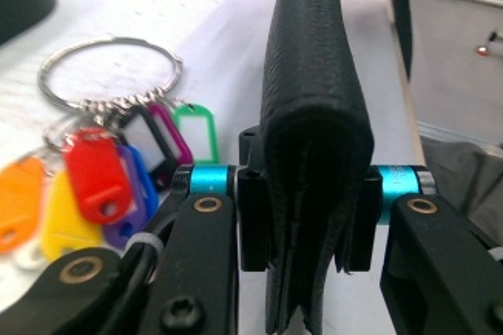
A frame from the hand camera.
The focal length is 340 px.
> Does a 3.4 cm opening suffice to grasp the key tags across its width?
yes
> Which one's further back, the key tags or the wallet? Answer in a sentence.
In this photo, of the key tags and the wallet, the more distant one is the key tags.
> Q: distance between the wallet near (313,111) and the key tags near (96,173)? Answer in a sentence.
The real-world distance between the wallet and the key tags is approximately 11.8 cm.
